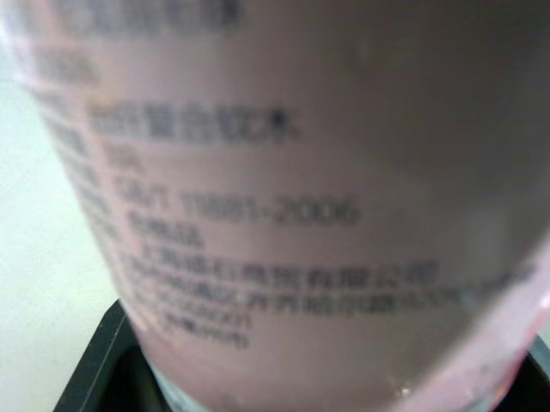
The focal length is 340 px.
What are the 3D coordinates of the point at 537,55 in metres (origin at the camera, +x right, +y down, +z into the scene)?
(0.048, -0.028, 0.062)

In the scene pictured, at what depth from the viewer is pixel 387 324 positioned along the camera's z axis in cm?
6.8

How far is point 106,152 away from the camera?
79 mm

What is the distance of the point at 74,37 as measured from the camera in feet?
0.233

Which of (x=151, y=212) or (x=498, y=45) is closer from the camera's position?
(x=498, y=45)

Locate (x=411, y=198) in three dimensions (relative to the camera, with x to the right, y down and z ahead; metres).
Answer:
(0.026, -0.001, 0.065)

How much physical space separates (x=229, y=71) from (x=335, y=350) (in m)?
0.056

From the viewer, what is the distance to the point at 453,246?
72 millimetres

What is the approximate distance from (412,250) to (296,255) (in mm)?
24

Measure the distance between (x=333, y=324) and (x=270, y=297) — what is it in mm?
14

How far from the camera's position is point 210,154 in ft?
0.217

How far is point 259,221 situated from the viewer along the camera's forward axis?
0.223 ft

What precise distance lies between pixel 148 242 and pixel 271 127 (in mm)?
46

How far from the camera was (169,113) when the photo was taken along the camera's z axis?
6.6 cm

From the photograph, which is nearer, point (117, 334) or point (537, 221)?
point (117, 334)

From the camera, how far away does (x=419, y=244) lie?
0.068 meters

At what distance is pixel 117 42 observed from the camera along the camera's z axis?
0.215 feet

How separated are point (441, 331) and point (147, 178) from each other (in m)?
0.070

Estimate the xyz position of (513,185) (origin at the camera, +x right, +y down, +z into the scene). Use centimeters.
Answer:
(5.1, -0.4, 7.2)

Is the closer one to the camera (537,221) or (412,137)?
(412,137)
